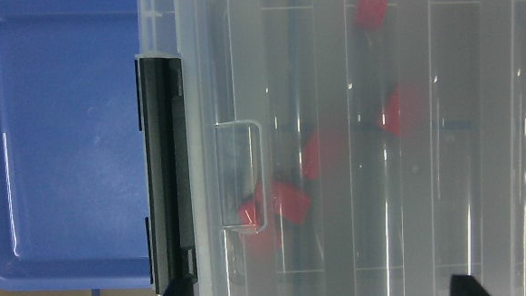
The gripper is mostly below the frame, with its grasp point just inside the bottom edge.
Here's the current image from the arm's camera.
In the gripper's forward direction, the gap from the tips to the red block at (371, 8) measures 16.5 centimeters.
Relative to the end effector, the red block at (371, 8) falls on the right.
